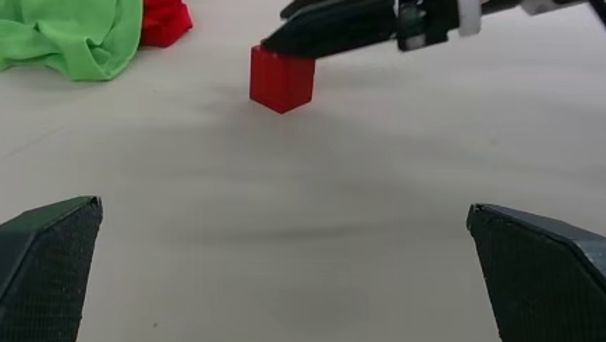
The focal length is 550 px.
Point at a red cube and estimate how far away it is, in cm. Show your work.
Location: (283, 78)
Opposite edges: (249, 79), (312, 82)
Size in pixels = sqrt((312 - 249)^2 + (82 - 79)^2) = 63 px
Physical size ≈ 4.2 cm
Depth = focal length * physical size / size in pixels = 550 * 4.2 / 63 = 36.7 cm
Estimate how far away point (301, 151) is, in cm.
32.3
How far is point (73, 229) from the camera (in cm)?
8.8
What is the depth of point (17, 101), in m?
0.387
